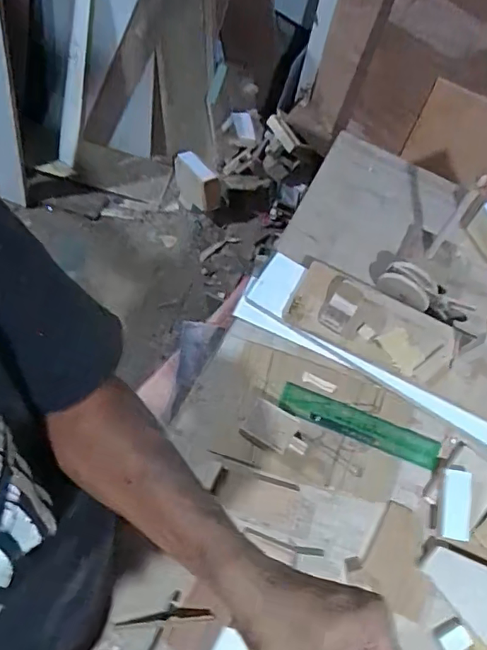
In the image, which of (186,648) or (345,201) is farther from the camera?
(345,201)

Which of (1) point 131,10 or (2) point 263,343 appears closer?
(2) point 263,343

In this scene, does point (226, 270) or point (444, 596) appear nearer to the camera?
point (444, 596)

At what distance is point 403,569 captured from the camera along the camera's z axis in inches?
26.60

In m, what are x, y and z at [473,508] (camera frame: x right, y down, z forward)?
(0.327, 0.262, 0.698)

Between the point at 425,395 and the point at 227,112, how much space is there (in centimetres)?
107.2

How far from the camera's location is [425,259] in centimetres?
85.9

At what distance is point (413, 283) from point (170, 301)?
951 mm

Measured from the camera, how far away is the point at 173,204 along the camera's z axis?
1.623 m

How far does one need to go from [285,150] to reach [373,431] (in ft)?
3.089

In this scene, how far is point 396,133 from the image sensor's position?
1.331m

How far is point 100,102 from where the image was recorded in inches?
65.92

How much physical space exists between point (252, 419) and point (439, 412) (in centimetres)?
28.1

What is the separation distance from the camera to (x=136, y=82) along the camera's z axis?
154.4 centimetres

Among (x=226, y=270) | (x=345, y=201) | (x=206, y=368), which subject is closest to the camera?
(x=206, y=368)

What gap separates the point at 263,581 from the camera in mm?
304

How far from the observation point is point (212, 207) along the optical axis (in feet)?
5.241

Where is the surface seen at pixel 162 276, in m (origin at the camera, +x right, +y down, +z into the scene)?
(-0.240, -0.141, 1.604)

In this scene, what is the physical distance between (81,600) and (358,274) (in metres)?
0.640

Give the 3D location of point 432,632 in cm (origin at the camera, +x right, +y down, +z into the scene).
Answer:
(25.1, 40.7, 63.7)

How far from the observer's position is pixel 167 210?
1.622m

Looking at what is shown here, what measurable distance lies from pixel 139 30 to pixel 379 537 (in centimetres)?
139.4

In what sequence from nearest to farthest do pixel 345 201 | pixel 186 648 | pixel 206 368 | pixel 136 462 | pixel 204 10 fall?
pixel 136 462 < pixel 186 648 < pixel 206 368 < pixel 345 201 < pixel 204 10
